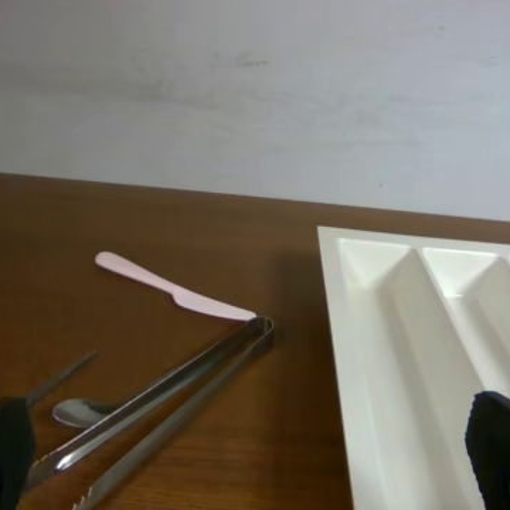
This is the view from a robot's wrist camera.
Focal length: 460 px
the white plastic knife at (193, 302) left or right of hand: Left
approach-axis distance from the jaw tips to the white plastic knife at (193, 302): 27.7 cm
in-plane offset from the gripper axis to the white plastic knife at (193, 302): Left: 5.4 cm, then down: 14.4 cm
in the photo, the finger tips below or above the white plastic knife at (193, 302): Below
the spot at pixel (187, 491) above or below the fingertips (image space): Below
